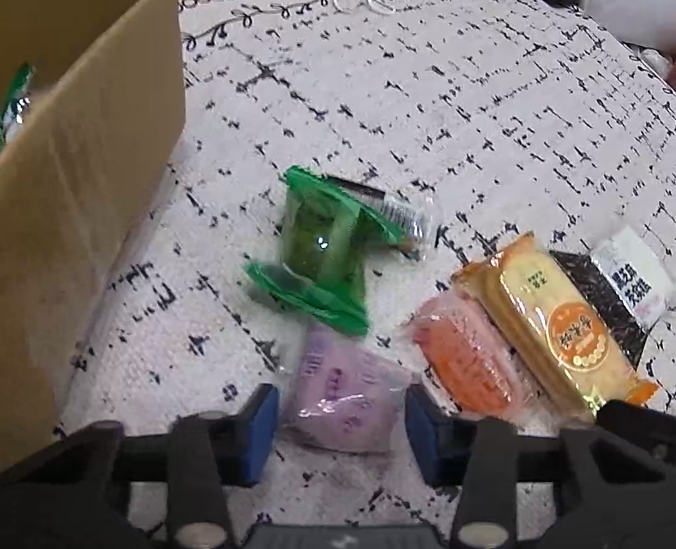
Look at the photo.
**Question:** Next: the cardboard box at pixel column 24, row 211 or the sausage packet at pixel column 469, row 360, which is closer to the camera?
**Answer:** the cardboard box

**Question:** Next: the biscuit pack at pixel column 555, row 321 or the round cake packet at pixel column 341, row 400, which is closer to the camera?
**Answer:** the round cake packet

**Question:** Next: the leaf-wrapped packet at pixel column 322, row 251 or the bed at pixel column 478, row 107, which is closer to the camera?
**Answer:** the leaf-wrapped packet

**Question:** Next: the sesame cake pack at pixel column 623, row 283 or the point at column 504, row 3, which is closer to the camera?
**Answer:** the sesame cake pack at pixel column 623, row 283

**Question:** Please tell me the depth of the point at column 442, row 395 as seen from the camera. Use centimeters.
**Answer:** 18.4 centimeters

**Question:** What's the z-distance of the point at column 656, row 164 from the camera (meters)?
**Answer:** 0.308 meters

